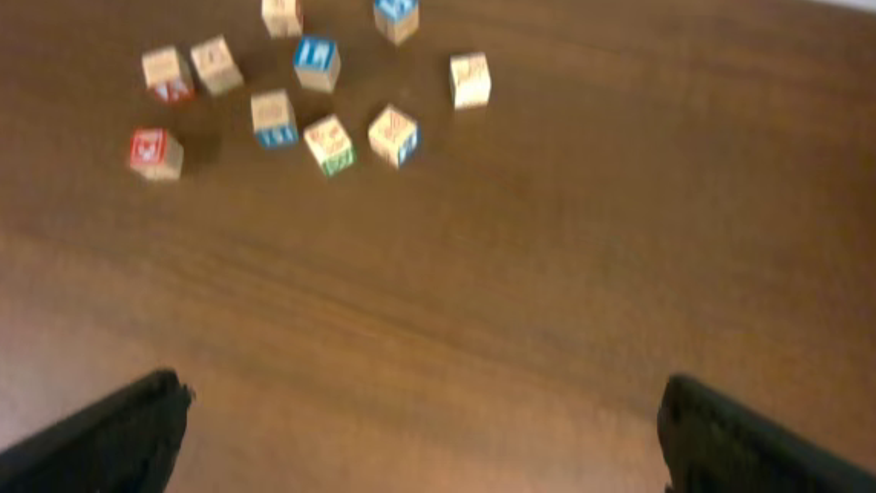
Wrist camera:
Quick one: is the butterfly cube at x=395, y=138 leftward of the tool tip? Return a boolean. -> True
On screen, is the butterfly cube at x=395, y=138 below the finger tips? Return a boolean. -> False.
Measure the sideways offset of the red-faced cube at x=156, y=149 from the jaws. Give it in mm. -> Best guess: 216 millimeters left.
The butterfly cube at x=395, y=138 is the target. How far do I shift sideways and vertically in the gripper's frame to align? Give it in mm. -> It's 22 millimeters left and 38 millimeters down in the gripper's frame.
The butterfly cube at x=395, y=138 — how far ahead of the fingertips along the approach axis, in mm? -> 318 millimeters ahead.
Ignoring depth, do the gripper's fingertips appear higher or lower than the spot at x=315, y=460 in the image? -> The gripper's fingertips are higher in the image.
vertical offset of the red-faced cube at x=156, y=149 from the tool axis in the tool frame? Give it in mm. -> The gripper's vertical error to the red-faced cube at x=156, y=149, expressed in its own frame, is 46 millimeters down.
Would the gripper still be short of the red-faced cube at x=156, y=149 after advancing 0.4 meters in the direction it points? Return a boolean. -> False
